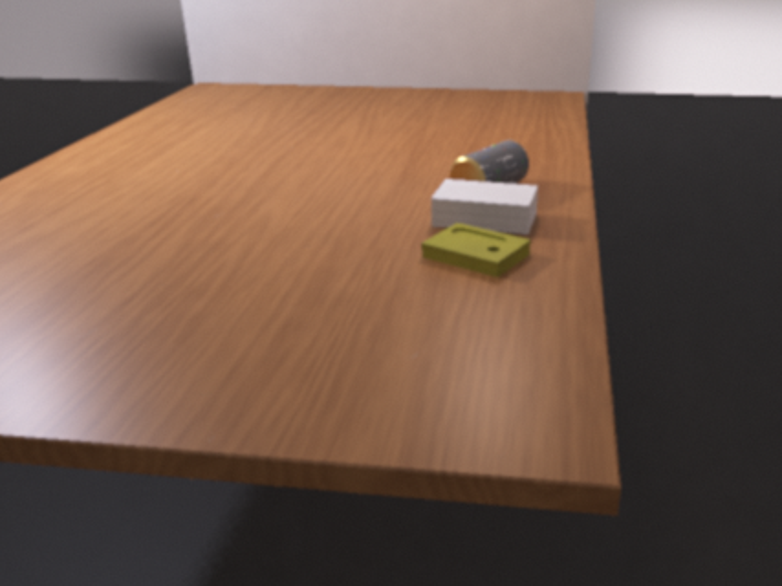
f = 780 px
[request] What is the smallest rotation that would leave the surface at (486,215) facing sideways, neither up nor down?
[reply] 0°
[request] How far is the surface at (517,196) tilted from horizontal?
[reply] 2°
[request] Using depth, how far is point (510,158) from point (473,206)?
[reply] 16.4 cm
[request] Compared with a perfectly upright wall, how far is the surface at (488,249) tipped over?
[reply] 88°
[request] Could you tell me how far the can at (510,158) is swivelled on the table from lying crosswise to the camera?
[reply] 48°
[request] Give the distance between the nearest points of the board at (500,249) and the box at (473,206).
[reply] 2.7 cm
